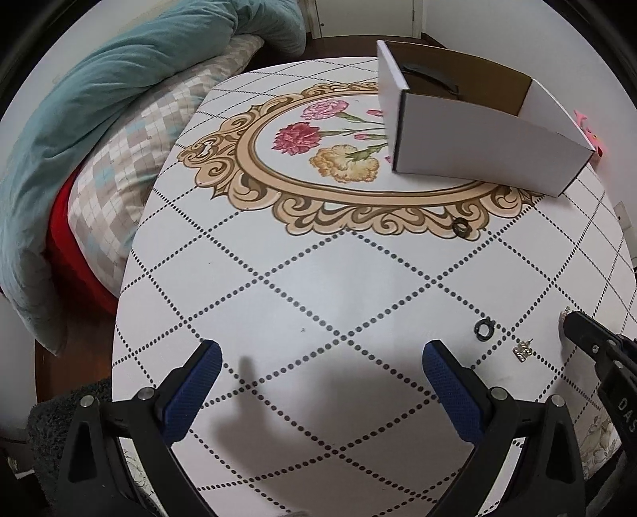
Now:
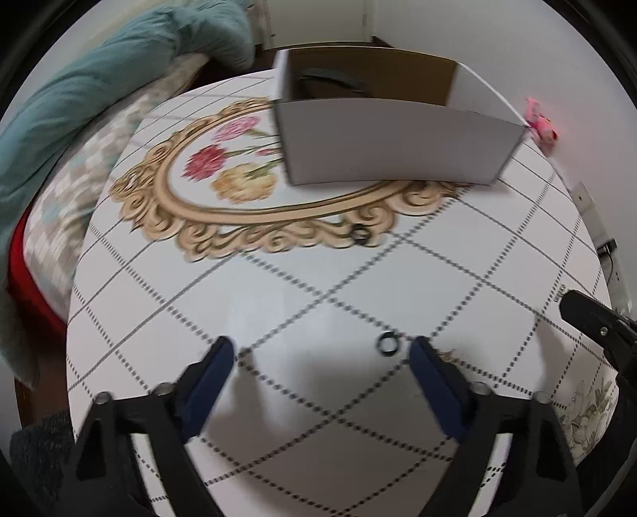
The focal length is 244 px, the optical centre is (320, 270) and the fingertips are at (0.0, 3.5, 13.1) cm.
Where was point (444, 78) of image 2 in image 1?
[520, 92]
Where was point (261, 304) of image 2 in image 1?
[373, 284]
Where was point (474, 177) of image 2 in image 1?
[545, 189]
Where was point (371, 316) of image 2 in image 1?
[470, 304]
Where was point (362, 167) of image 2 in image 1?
[461, 165]
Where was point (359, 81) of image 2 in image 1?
[455, 84]
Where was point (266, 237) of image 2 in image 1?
[376, 219]
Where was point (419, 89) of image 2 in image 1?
[499, 99]
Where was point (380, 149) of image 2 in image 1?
[481, 152]
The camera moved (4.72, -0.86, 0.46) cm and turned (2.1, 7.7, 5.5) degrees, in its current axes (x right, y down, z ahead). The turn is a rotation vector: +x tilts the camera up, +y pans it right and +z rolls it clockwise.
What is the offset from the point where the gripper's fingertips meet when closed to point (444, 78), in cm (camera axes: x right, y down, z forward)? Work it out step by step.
In image 1: (520, 92)
Lens distortion: too large to triangulate
Estimated depth ≈ 16.9 cm
Right of the camera ≈ 12.7 cm
Down from the camera ≈ -19.8 cm
From the fingertips = (right, down, depth) - fingertips = (12.7, -19.8, 16.9) - (0.0, 3.5, 13.1) = (12.7, -23.3, 3.8) cm
If I closed now, would that point be between the fingertips? no
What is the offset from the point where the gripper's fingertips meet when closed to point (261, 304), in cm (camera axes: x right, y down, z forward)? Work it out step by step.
In image 1: (373, 284)
Lens distortion: small
With the camera's turn undone = (373, 284) rotated by (-2.1, -7.7, -5.5) degrees = (341, 289)
Disparity in x = 341 - 261 = 80 px
Pixels from centre = 341 - 320 = 21 px
Depth = (focal length · move right - pixels from centre · move ahead) / disparity = (244 · 4.72 - 21 · 0.46) / 80 = (1151.68 - 9.66) / 80 = 1142.02 / 80 = 14.3 cm
Right of the camera ≈ -3.6 cm
Down from the camera ≈ 2.1 cm
From the fingertips = (right, down, depth) - fingertips = (-3.6, 2.1, 14.3) - (0.0, 3.5, 13.1) = (-3.6, -1.4, 1.2) cm
If I closed now, would that point be between the fingertips? no
